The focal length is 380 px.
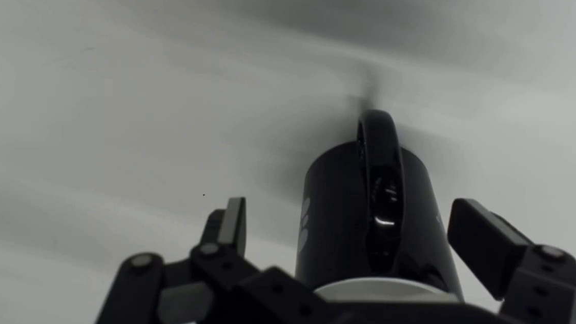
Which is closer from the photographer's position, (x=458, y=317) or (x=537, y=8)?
(x=458, y=317)

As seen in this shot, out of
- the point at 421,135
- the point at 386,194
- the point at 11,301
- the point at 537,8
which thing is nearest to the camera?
the point at 386,194

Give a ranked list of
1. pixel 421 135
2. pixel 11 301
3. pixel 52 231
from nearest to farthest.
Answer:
pixel 421 135 → pixel 52 231 → pixel 11 301

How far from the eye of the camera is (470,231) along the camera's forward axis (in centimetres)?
14.8

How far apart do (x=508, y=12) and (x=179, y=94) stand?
0.599ft

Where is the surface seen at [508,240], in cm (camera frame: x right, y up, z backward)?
(7.4, -2.6, -12.8)

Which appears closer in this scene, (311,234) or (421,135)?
(311,234)

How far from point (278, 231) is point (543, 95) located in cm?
20.3

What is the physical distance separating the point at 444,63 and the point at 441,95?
0.020 metres

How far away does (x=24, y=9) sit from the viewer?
20.5cm

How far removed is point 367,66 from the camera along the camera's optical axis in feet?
0.692

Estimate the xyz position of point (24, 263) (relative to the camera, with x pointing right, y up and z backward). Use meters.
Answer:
(-0.272, -0.105, -0.380)

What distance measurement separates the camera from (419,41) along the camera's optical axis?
0.654ft

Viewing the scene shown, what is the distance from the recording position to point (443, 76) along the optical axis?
0.211m

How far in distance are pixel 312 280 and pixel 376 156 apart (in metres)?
0.064

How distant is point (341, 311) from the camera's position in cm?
8.4

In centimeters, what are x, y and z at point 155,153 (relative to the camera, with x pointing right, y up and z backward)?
(-9.5, 0.6, -26.6)

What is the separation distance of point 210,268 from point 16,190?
0.285m

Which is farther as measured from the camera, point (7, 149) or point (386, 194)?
point (7, 149)

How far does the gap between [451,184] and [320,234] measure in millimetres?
121

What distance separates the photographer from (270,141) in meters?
0.250

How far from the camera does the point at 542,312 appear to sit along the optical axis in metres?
0.086

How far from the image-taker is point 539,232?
284 mm
